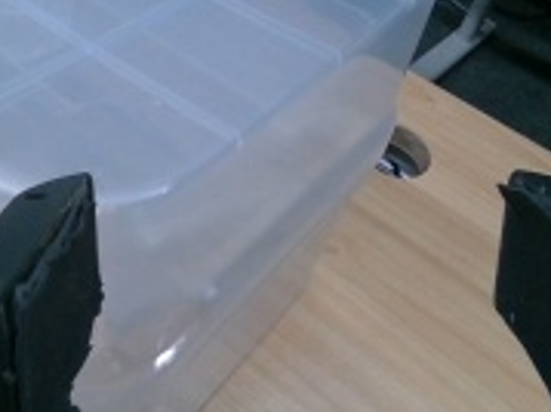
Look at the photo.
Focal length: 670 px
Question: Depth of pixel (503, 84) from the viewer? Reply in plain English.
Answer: The camera is separated from pixel (503, 84) by 167.7 cm.

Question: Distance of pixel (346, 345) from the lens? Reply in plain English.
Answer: The camera sees pixel (346, 345) at a depth of 32.3 cm.

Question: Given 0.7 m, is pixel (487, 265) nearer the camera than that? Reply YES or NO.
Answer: YES.

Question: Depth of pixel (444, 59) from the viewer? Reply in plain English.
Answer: Looking through the camera, pixel (444, 59) is about 163.4 cm away.

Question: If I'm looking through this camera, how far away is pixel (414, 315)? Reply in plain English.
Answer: Pixel (414, 315) sits 34.4 cm from the camera.

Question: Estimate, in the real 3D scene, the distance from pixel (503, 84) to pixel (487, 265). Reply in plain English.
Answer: distance from pixel (503, 84) to pixel (487, 265) is roughly 141.5 cm

